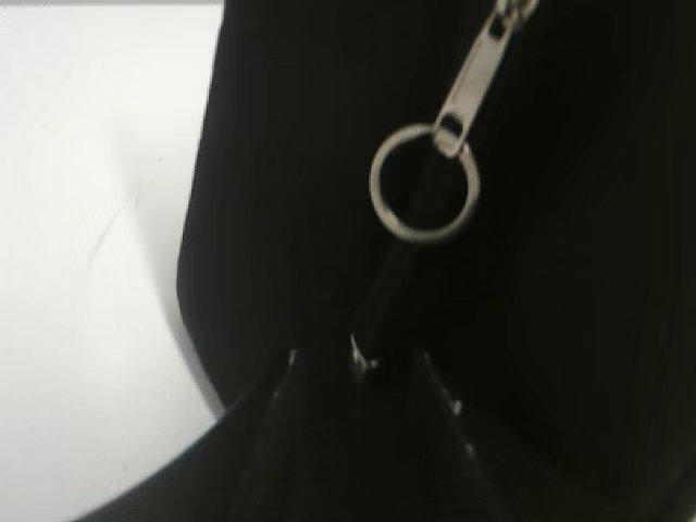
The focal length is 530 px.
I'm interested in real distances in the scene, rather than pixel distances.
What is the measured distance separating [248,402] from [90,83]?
0.941 feet

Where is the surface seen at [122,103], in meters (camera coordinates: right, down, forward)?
(-0.130, -0.081, 0.305)

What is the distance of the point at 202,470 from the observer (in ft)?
0.237

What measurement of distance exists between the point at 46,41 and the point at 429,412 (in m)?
0.353

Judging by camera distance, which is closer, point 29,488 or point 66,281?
point 29,488

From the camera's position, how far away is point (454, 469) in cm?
8.1

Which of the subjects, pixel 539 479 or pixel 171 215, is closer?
pixel 539 479

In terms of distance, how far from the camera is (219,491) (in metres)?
0.067

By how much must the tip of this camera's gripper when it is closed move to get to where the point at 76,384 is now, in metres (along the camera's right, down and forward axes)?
(-0.093, 0.014, 0.058)

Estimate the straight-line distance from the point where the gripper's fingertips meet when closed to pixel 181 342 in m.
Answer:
0.102

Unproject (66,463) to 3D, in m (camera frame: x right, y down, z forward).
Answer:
(-0.084, 0.065, 0.160)

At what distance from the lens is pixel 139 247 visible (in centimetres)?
22.8

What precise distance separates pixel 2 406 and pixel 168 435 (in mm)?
51

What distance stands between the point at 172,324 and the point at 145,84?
0.613ft

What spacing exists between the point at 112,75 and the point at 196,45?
76mm

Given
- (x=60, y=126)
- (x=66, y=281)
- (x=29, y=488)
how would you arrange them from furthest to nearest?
(x=60, y=126), (x=66, y=281), (x=29, y=488)

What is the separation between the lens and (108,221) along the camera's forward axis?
0.236 m

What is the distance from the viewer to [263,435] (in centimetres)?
8.2

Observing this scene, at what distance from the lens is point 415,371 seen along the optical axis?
10.9 cm

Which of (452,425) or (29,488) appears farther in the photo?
(29,488)

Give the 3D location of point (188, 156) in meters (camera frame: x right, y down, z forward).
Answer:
(-0.086, -0.047, 0.283)

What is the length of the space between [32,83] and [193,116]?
88 mm

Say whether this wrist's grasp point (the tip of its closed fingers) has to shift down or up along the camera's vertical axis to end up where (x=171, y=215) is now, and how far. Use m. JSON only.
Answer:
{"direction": "up", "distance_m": 0.046}

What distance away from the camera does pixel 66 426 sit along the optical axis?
0.168m

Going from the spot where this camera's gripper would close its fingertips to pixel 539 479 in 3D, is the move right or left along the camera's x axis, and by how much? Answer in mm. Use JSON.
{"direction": "right", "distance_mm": 23}

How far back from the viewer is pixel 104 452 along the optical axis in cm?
16.4

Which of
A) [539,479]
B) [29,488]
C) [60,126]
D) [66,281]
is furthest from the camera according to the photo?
[60,126]
